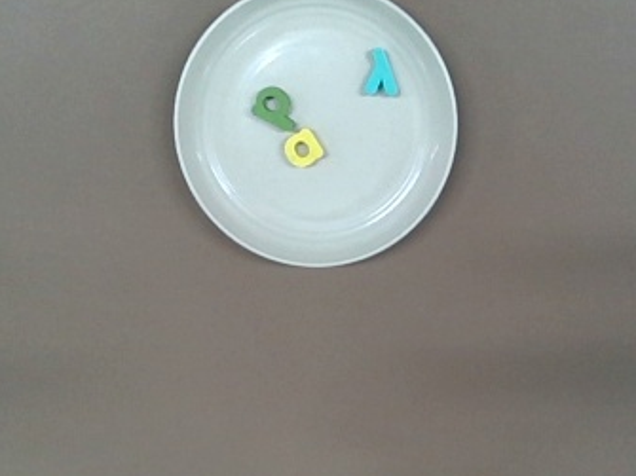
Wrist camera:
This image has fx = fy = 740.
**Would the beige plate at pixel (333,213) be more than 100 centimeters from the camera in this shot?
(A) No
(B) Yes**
A

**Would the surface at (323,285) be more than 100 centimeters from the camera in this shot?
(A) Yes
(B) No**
B

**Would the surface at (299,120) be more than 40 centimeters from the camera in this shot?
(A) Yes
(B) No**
A

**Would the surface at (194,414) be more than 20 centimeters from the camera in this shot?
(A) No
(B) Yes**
B

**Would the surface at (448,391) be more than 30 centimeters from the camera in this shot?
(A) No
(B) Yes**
B

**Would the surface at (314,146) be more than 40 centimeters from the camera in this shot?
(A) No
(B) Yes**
B

